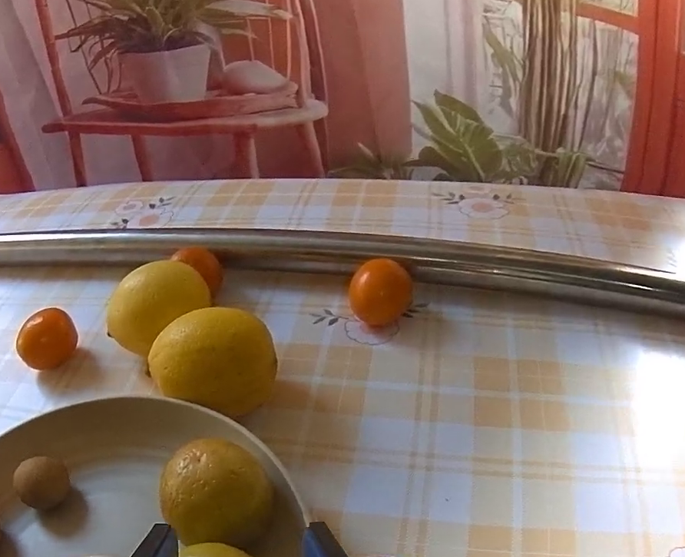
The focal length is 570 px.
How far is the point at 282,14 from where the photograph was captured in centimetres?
68.1

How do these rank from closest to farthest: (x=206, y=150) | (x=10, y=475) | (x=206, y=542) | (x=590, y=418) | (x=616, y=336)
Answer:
1. (x=206, y=542)
2. (x=10, y=475)
3. (x=590, y=418)
4. (x=616, y=336)
5. (x=206, y=150)

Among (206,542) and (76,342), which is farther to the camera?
(76,342)

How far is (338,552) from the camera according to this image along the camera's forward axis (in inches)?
4.23

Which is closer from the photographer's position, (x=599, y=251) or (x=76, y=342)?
(x=76, y=342)

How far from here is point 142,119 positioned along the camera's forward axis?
81.3 cm

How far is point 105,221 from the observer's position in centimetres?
47.1

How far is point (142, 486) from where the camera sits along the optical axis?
0.800 feet

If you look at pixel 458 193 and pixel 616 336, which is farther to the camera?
pixel 458 193

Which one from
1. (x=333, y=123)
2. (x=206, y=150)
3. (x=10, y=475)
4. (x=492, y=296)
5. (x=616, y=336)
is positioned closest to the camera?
(x=10, y=475)

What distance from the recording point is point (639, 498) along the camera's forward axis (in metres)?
0.231

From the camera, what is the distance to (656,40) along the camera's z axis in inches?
22.29

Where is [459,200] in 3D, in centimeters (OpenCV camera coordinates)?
(9.5, -6.5, 45.7)

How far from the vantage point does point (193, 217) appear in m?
0.461

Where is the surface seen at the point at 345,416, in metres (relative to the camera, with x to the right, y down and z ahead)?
(0.002, 0.069, 0.282)

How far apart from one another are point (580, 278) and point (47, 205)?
47.7 centimetres

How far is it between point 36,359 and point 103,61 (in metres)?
0.609

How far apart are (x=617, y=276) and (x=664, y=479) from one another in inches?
5.09

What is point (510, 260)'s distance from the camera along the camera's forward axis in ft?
1.111

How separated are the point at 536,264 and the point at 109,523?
0.904 ft

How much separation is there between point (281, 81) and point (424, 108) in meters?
0.189

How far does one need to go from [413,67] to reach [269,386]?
0.541 meters

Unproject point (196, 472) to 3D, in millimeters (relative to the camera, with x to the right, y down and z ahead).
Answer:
(-55, 74, 205)
